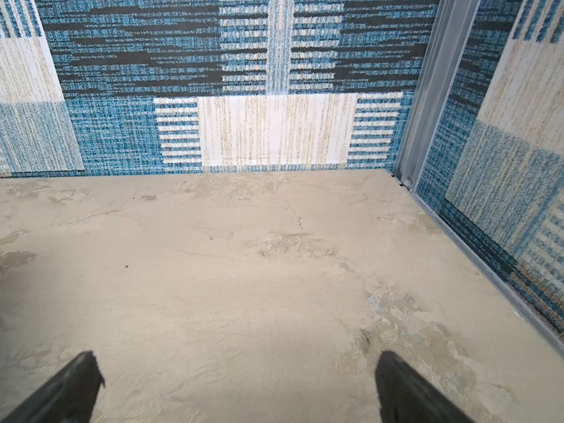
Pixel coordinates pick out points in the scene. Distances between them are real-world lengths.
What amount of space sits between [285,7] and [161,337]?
16.33 inches

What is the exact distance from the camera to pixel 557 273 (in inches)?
12.67

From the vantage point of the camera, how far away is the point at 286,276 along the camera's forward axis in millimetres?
290

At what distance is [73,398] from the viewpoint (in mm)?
73

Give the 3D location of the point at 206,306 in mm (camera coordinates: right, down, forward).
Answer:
(-70, 80, 250)

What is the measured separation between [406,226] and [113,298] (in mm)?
337

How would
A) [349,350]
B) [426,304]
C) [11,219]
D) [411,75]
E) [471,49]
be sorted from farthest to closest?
1. [411,75]
2. [471,49]
3. [11,219]
4. [426,304]
5. [349,350]

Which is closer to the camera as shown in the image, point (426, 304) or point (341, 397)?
point (341, 397)

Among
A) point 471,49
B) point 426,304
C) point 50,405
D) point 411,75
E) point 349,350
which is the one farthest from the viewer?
point 411,75

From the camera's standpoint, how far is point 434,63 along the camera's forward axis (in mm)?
452

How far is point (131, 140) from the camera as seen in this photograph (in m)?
0.450

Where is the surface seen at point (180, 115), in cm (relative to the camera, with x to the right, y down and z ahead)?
(-16.8, -14.7, 44.5)

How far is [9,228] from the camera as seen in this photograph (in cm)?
30.4

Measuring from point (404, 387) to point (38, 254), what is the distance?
35.9 cm

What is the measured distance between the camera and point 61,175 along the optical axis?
1.490ft

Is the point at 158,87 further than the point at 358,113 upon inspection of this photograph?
No

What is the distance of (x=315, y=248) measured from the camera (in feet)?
1.074

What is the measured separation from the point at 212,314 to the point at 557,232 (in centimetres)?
33.7

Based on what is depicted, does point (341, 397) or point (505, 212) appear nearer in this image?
point (341, 397)

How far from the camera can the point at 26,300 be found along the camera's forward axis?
9.08 inches

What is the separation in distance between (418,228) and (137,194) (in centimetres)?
37.4

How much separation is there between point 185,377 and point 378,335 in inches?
6.12

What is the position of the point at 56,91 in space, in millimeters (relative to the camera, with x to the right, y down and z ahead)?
(-353, -176, 394)
